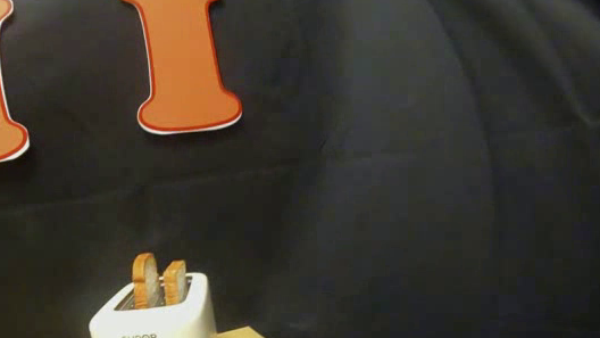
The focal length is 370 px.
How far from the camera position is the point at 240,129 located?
56.7 centimetres

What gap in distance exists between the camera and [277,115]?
23.74 inches

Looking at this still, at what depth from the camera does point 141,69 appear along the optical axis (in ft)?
1.60

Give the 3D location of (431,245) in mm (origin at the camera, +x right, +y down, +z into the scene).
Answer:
(230, 124, 578)

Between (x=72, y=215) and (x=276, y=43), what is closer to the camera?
(x=72, y=215)

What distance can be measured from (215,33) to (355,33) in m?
0.26

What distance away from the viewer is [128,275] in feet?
1.55

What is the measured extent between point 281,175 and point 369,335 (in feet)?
1.15

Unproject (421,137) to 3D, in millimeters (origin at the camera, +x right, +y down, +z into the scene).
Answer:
(211, -67, 597)

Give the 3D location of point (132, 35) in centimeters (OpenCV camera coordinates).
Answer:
(-22.5, -24.0, 48.1)

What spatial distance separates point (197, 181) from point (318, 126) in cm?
24.4

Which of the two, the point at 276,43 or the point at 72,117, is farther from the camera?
the point at 276,43

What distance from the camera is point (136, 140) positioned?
480 mm

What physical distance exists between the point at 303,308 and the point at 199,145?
1.210 ft

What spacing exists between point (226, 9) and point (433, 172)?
441mm

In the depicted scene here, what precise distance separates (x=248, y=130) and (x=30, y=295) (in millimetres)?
449

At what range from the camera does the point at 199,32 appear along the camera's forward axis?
1.756 feet

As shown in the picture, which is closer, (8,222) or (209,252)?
(8,222)

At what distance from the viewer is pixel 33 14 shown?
402 mm

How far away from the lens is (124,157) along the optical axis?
47.0 centimetres

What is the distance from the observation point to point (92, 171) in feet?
1.46
